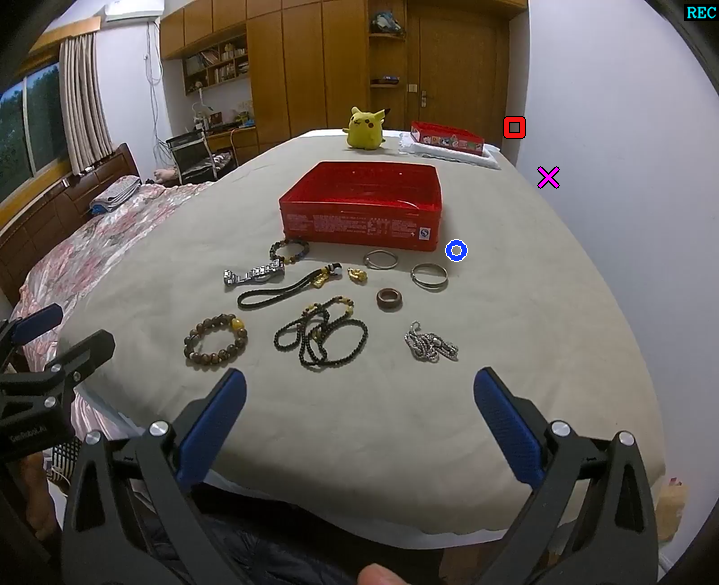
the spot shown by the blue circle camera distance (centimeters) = 40.2
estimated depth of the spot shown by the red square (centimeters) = 192.2
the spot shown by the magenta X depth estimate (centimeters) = 139.5
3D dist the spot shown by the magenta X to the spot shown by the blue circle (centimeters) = 164.5
